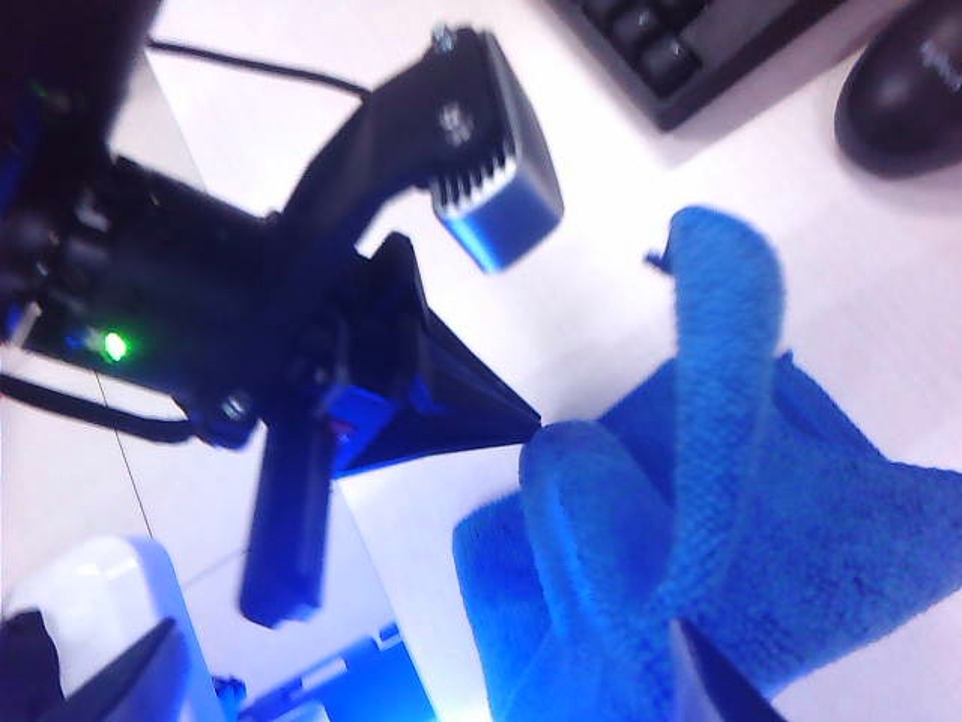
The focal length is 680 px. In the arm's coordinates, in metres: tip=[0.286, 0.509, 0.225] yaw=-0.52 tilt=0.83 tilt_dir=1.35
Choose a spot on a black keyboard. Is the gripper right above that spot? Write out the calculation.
Black keyboard: at (677, 53)
Where the gripper would land: (616, 561)
Offset right in the image ≈ 0.033 m
Offset up in the image ≈ 0.193 m
Image right, in the arm's axes = (cos(yaw), sin(yaw)) = (cos(-0.52), sin(-0.52)) = (0.868, -0.497)
Image up, in the arm's axes = (-sin(yaw), cos(yaw)) = (0.497, 0.868)
Move = offset right · image right + offset up · image up = 0.033 · (0.868, -0.497) + 0.193 · (0.497, 0.868) = (0.125, 0.151) m
Goal = tip + move = (0.286, 0.509) + (0.125, 0.151) = (0.411, 0.660) m
Distance to move = √(0.125² + 0.151²) = 0.196 m
Lined up (within 0.02 m)? 0.196 ≥ 0.02, so no
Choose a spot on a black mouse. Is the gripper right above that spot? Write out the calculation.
Black mouse: at (899, 106)
Where the gripper would land: (616, 561)
Offset right in the image ≈ 0.106 m
Offset up in the image ≈ 0.159 m
Image right, in the arm's axes = (cos(yaw), sin(yaw)) = (cos(-0.52), sin(-0.52)) = (0.868, -0.497)
Image up, in the arm's axes = (-sin(yaw), cos(yaw)) = (0.497, 0.868)
Move = offset right · image right + offset up · image up = 0.106 · (0.868, -0.497) + 0.159 · (0.497, 0.868) = (0.171, 0.085) m
Goal = tip + move = (0.286, 0.509) + (0.171, 0.085) = (0.457, 0.594) m
Distance to move = √(0.171² + 0.085²) = 0.191 m
Lined up (within 0.02 m)? 0.191 ≥ 0.02, so no
